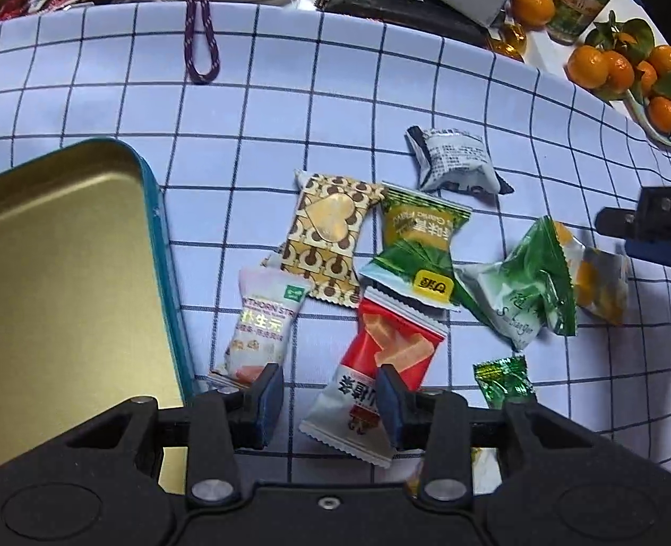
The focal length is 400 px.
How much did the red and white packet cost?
The photo can't show what it cost.

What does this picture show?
A black gripper is over several wrapped snacks on a white and dark checked cloth, with a gold-coloured tray on the left and orange fruit in the top right corner.

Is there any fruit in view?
Yes, there is.

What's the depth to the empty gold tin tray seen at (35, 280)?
about 18.9cm

